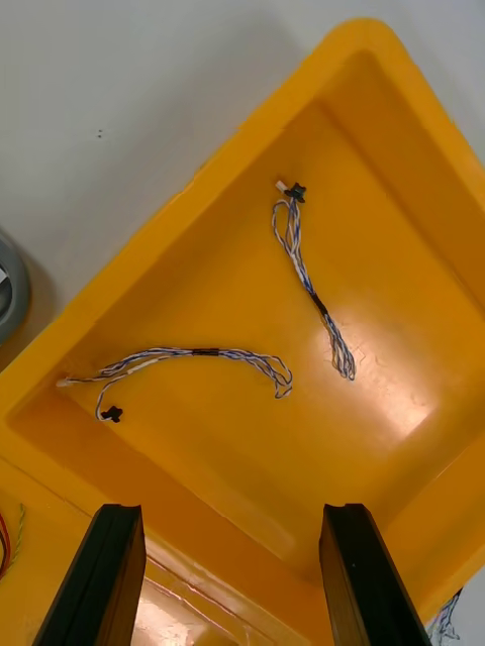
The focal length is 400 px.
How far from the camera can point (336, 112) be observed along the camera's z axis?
0.267 m

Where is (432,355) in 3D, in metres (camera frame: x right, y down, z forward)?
(0.163, 0.027, 0.325)

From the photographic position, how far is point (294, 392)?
308 millimetres

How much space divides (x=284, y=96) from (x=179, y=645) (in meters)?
0.422

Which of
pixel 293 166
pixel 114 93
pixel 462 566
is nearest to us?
pixel 114 93

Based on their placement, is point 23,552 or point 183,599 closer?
point 183,599

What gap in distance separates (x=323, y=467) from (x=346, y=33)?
0.296 m

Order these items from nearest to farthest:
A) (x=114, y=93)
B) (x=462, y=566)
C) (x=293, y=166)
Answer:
1. (x=114, y=93)
2. (x=293, y=166)
3. (x=462, y=566)

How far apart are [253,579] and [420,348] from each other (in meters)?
0.217

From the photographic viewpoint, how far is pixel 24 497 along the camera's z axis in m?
0.222

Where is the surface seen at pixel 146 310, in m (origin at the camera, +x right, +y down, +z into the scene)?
(-0.061, -0.009, 0.276)

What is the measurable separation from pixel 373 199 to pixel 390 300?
7.7cm

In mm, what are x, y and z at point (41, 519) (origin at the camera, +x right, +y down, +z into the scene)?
(-143, 146, 293)

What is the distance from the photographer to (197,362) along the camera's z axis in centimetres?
29.0

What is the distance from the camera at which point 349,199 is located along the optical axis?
286 millimetres

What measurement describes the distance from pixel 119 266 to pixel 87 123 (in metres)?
0.110

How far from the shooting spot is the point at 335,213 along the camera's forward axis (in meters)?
0.287

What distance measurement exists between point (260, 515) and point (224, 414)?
0.096 meters

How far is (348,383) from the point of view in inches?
12.39

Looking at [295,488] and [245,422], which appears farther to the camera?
[295,488]

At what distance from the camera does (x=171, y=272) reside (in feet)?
0.898

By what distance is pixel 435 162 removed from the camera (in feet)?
0.766

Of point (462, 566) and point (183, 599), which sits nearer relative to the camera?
point (183, 599)
